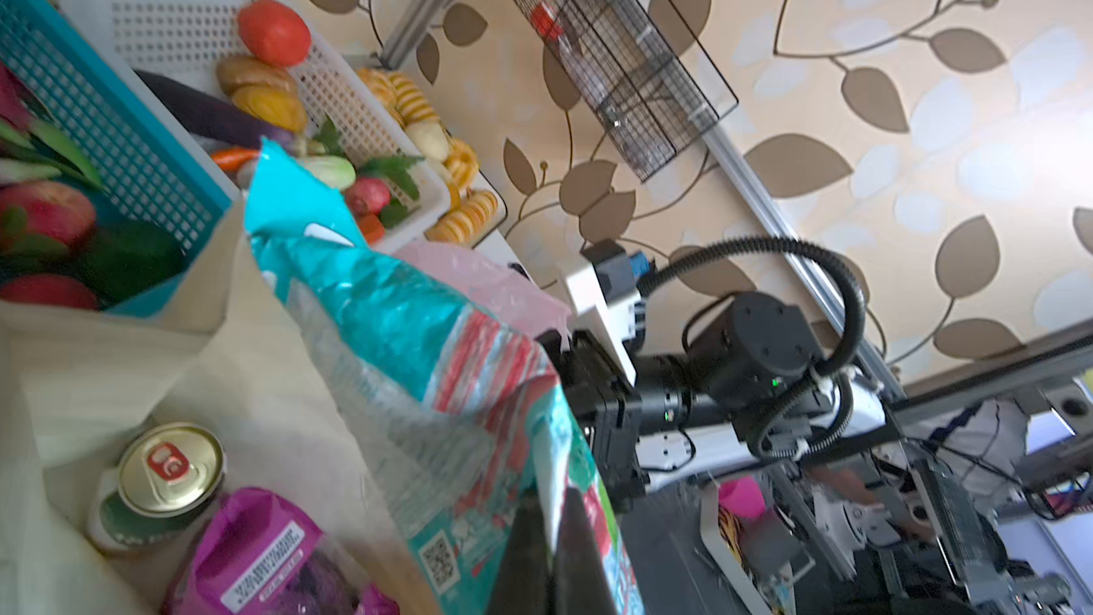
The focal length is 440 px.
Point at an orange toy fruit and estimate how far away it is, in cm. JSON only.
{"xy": [276, 39], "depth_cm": 54.3}
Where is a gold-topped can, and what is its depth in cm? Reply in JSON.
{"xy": [155, 494], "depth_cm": 27.4}
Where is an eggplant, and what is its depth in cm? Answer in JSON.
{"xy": [207, 115], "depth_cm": 48.8}
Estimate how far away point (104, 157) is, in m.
0.402
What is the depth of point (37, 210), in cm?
34.2
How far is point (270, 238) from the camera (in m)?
0.108
